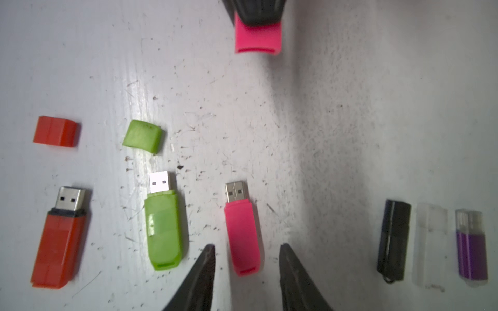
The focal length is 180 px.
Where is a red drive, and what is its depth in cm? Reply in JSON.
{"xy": [60, 242], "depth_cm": 10.1}
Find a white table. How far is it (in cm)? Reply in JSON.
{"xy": [323, 120], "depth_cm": 13.5}
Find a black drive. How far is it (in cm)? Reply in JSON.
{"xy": [393, 237], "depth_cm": 12.5}
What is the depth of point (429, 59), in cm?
15.2
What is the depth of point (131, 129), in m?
0.11
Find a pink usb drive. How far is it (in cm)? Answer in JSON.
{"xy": [243, 234], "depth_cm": 11.3}
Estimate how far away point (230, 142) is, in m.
0.12
